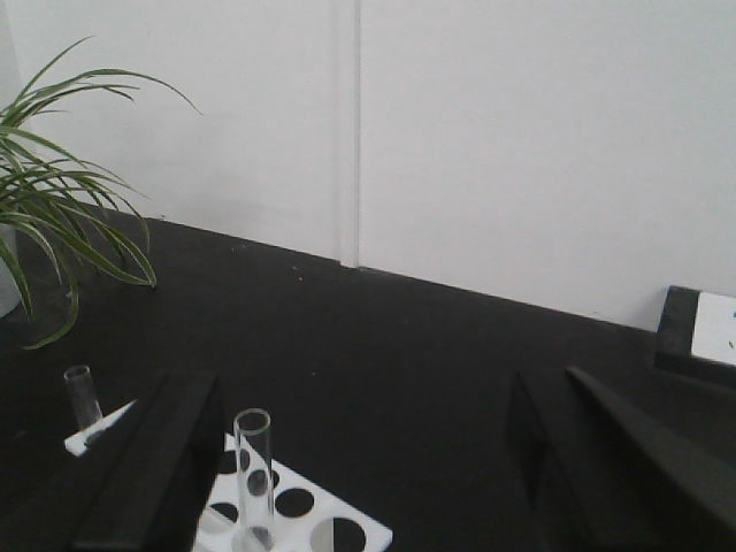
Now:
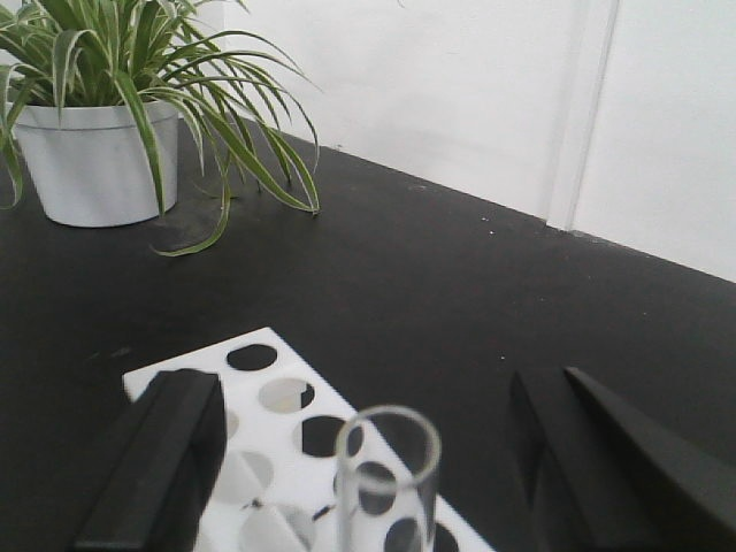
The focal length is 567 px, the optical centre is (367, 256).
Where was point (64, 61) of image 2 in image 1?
out of view
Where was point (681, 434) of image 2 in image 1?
[425, 397]
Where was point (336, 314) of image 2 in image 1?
[189, 368]
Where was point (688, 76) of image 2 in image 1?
[410, 156]
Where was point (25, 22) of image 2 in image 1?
out of view
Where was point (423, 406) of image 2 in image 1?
hidden
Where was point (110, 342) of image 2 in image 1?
[8, 429]
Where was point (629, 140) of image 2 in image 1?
[383, 200]
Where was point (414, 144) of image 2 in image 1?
[229, 211]
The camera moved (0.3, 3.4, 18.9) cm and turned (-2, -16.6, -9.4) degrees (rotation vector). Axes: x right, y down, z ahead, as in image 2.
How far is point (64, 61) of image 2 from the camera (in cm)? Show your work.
In image 1: out of view, so can't triangulate
Depth by eye ≈ 41.5 cm
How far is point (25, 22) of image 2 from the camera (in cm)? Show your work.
In image 1: out of view, so can't triangulate
Depth by eye ≈ 49.1 cm
